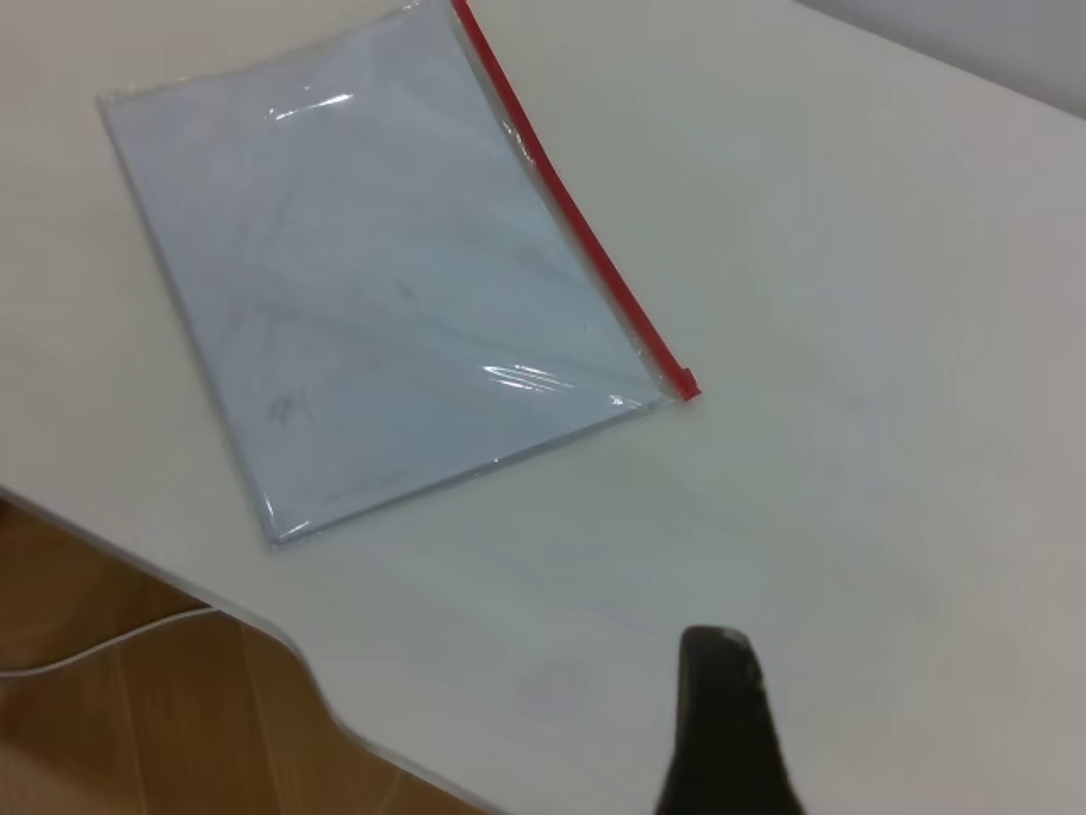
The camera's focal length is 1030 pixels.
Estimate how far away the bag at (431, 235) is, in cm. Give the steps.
Real span ~ 23.2 cm
Opposite edges: (189, 331), (563, 184)
Apparent span = sqrt((563 - 189)**2 + (331 - 184)**2) = 402 px
Distance = focal length * real span / apparent span = 1030 * 23.2 / 402 = 59.4 cm
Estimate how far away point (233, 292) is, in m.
0.554
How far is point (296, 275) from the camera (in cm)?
56.4
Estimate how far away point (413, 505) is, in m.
0.502
